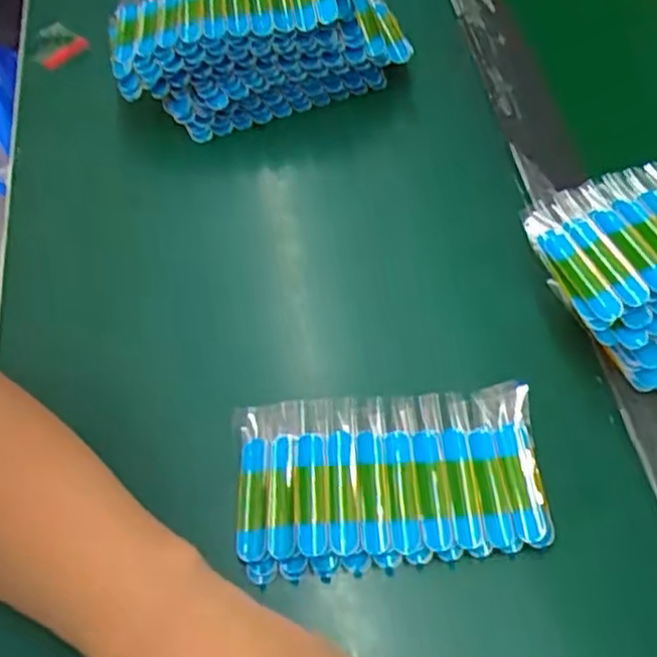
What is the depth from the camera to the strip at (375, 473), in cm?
39.2
